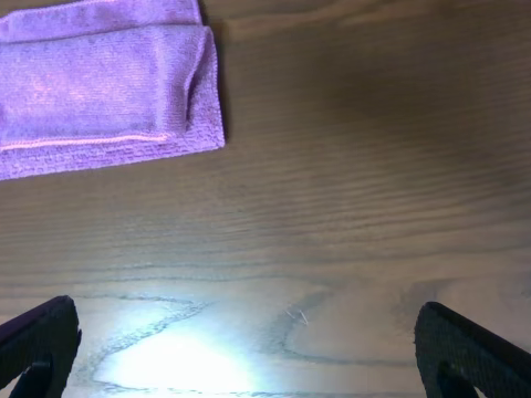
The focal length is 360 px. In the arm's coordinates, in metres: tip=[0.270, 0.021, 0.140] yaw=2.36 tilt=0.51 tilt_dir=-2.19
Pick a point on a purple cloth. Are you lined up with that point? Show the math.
Purple cloth: at (65, 87)
Where the gripper would land: (264, 264)
Offset right in the picture ≈ -0.142 m
Offset up in the picture ≈ 0.124 m
Picture right, in the arm's axes = (cos(yaw), sin(yaw)) = (cos(2.36), sin(2.36)) = (-0.710, 0.704)
Picture up, in the arm's axes = (-sin(yaw), cos(yaw)) = (-0.704, -0.710)
Move = offset right × picture right + offset up × picture up = -0.142 × (-0.710, 0.704) + 0.124 × (-0.704, -0.710) = (0.014, -0.188) m
New position = tip + move = (0.270, 0.021) + (0.014, -0.188) = (0.284, -0.167) m
Length of the move = √(0.014² + (-0.188)²) = 0.189 m
Lined up (within 0.02 m)? 0.189 ≥ 0.02, so no
